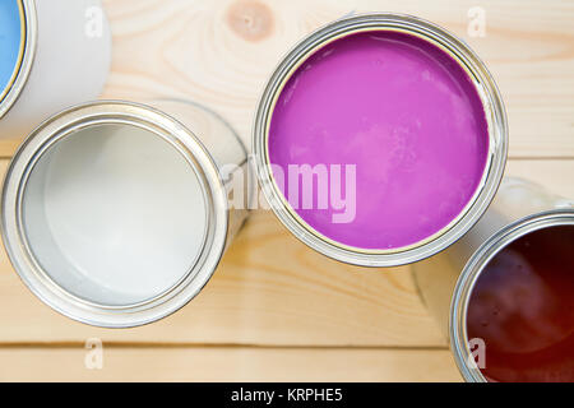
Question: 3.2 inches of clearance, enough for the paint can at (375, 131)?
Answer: no

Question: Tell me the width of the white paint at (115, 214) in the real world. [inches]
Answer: 3.3

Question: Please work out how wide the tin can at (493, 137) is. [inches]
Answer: 4.3

